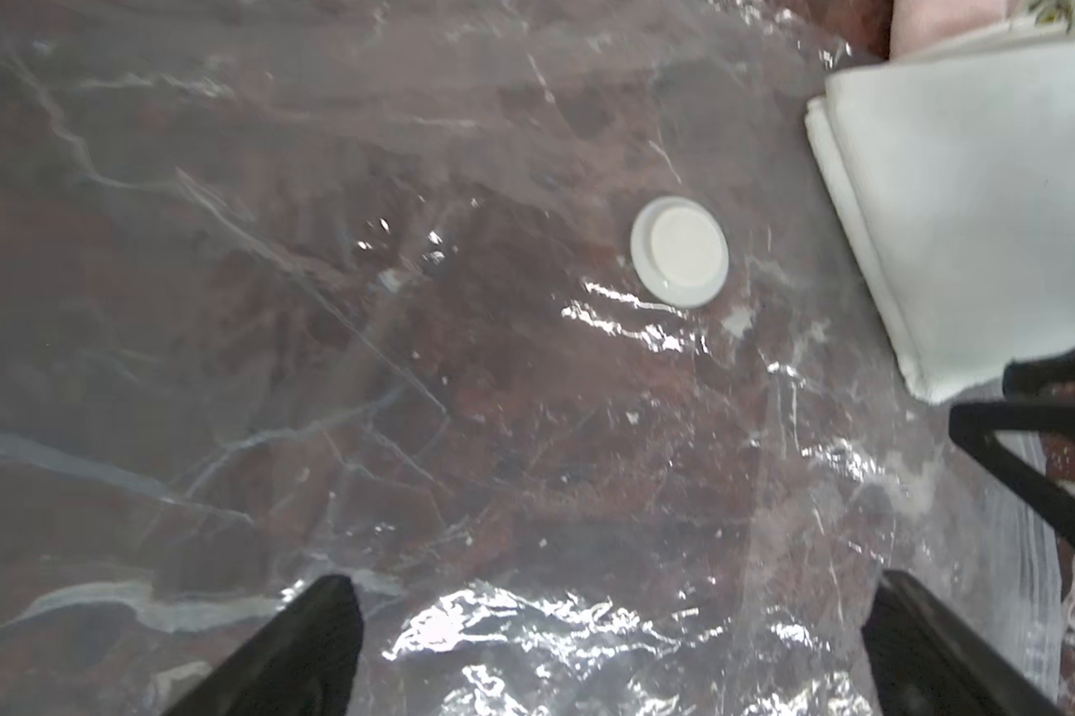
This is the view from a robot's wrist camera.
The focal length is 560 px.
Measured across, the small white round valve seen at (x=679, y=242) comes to 5.0 cm.
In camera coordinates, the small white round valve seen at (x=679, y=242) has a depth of 27.7 cm.
